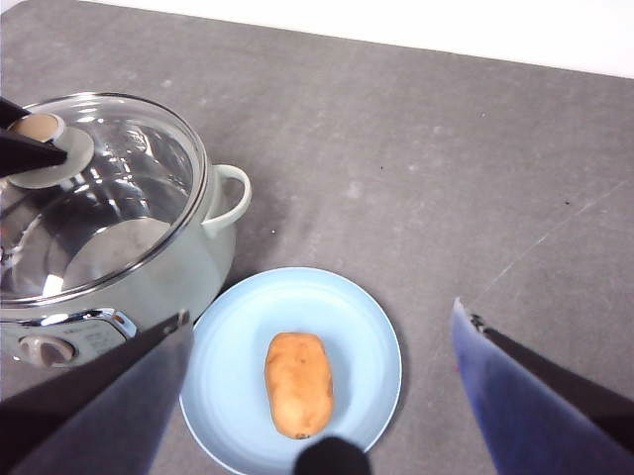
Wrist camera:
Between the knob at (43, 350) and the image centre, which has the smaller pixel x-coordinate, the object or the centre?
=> The object.
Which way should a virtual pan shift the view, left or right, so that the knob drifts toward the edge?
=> Right.
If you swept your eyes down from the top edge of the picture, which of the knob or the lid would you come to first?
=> The lid.
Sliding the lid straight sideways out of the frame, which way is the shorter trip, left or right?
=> Left.
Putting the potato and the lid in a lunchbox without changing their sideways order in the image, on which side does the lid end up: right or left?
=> Left.
